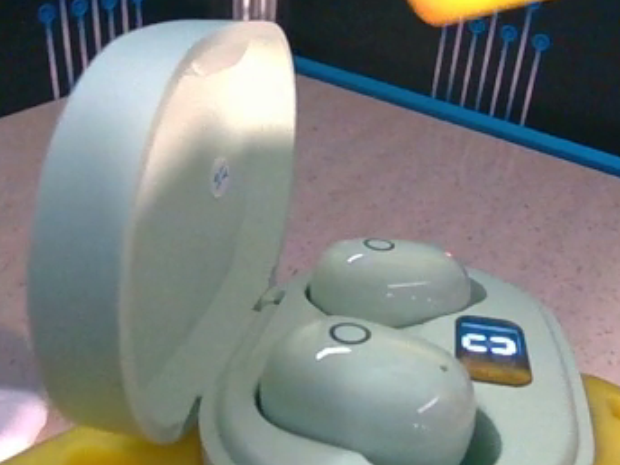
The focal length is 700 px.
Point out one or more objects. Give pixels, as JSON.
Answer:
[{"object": "lid", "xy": [154, 222]}]

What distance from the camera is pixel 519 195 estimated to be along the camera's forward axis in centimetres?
60.4

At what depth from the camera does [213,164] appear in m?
0.079

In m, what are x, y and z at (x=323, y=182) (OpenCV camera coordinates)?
(0.013, -0.043, 0.602)

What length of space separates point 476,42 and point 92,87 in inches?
29.07

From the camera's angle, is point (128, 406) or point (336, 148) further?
point (336, 148)

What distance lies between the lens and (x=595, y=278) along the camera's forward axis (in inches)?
19.87

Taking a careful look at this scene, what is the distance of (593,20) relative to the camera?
65.6 cm

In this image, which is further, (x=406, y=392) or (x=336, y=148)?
(x=336, y=148)

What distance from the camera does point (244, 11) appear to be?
0.870 metres

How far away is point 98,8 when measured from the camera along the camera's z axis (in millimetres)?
711

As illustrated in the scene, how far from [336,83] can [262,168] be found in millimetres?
772

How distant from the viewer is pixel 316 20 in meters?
0.851

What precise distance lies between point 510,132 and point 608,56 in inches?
5.17

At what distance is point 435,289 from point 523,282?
16.98 inches

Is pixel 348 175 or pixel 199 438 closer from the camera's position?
pixel 199 438

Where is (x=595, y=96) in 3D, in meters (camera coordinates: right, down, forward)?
(0.294, -0.140, 0.687)

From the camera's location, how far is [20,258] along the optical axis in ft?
1.613
